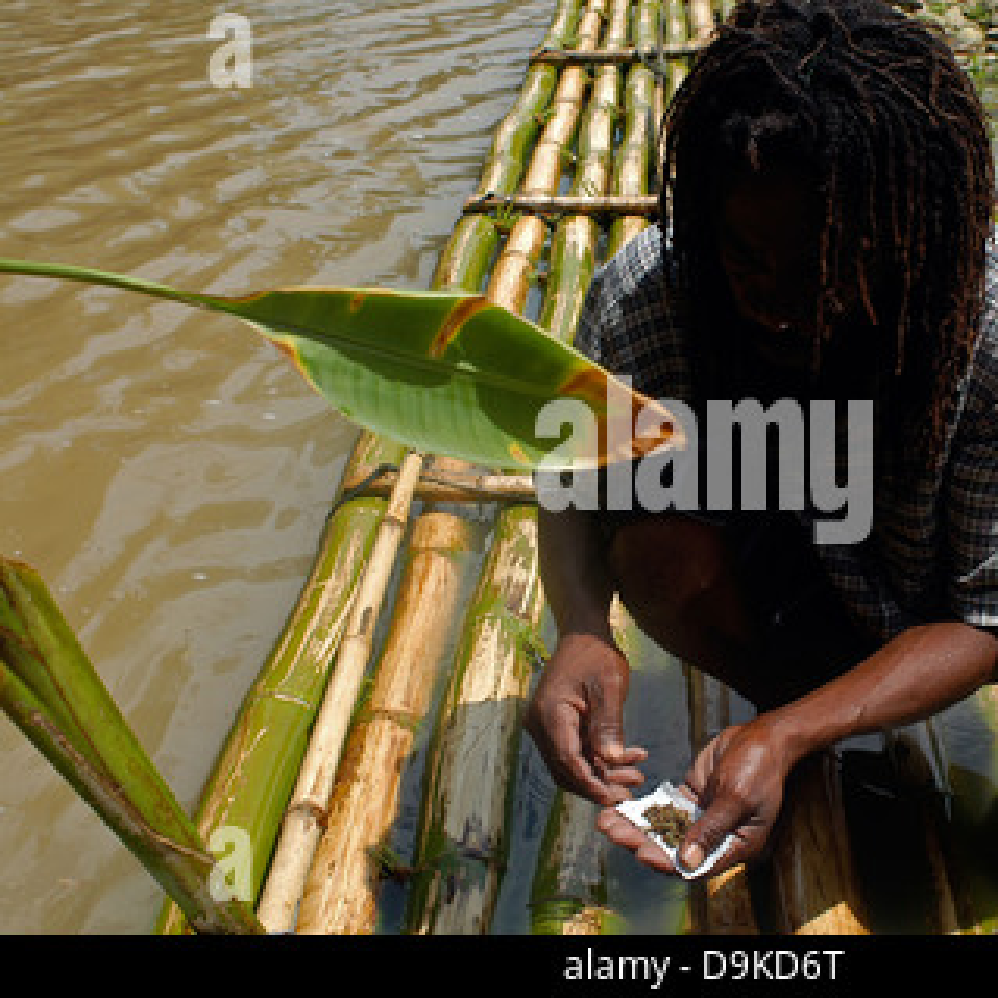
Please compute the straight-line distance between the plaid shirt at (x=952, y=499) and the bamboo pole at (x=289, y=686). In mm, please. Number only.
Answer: 762
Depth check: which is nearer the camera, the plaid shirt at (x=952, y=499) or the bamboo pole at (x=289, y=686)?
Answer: plaid shirt
